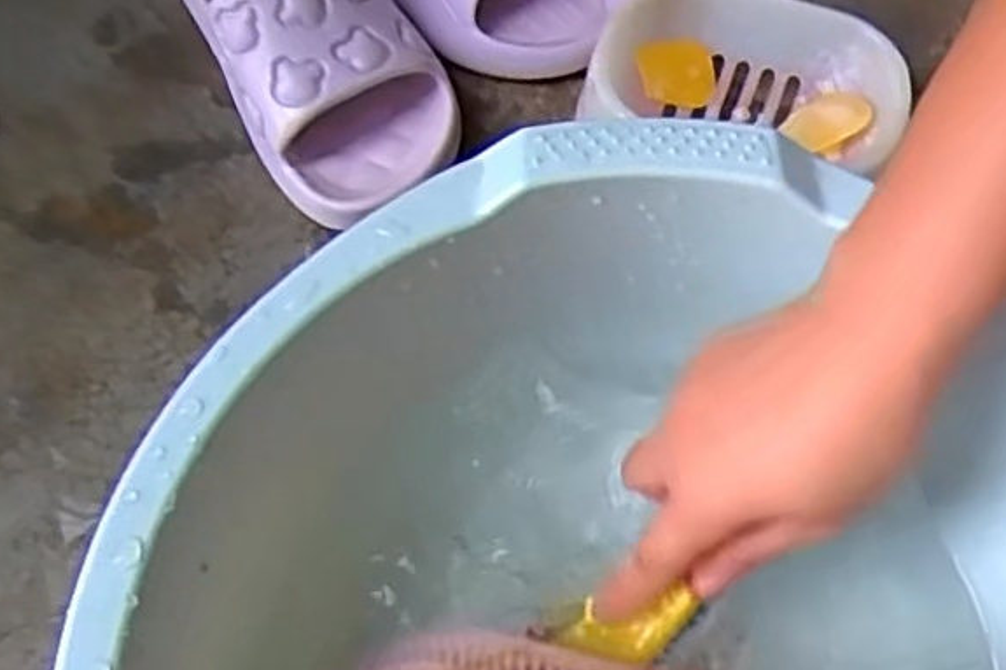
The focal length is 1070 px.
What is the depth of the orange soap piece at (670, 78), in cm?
56.4
